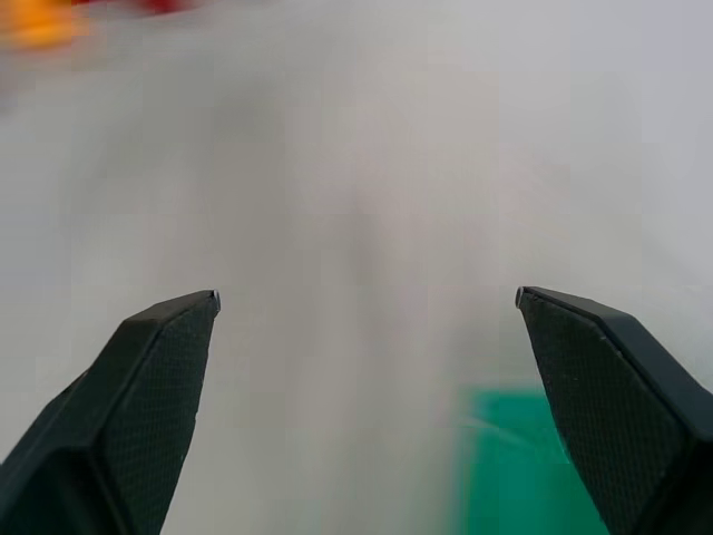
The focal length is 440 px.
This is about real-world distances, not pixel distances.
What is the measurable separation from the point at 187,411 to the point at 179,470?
0.39 inches

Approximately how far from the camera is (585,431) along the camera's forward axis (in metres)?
0.074

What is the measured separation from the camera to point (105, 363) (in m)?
0.065

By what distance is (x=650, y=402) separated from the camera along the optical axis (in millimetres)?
61

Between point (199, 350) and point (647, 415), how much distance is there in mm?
78

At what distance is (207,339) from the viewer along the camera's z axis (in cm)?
9.7

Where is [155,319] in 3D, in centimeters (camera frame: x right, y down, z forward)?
(-3.4, 0.9, 7.6)

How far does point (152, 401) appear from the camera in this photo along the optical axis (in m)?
0.067

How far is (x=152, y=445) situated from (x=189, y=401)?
1.5 centimetres

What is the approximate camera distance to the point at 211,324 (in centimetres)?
9.9

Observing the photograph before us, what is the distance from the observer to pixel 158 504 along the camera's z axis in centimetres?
6.9

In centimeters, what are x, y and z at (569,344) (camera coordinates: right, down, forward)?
(4.0, 1.4, 8.0)

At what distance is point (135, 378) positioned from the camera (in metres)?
0.063

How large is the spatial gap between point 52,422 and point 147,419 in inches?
0.48

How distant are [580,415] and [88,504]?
0.078 m

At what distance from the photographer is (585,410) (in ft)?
0.245

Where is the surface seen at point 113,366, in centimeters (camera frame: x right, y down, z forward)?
(-3.5, 1.5, 6.5)

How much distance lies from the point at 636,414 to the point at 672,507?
0.040ft
